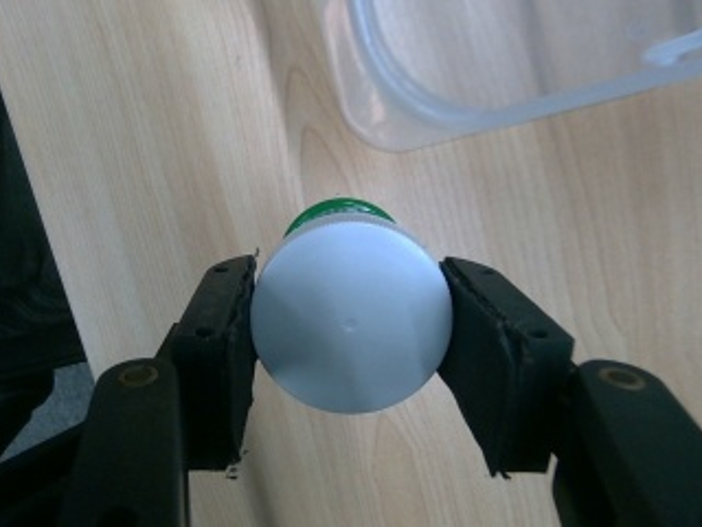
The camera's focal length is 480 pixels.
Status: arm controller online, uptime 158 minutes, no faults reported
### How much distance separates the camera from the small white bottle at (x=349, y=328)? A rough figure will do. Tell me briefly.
The distance from the camera to the small white bottle at (x=349, y=328) is 9 cm.

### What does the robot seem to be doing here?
It seems to be gripping a round-topped container between its two black fingers.

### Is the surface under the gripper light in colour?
Yes, it's light wood-grain.

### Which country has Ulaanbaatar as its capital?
Mongolia

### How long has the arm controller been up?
The arm controller has been up for 158 minutes.

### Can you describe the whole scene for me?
Two black gripper fingers are on either side of an object with a round, pale lid and a bit of green showing behind it. Below is a light wood-grain surface, with a clear plastic container at the top right. Something dark is visible past the edge of the surface on the left.

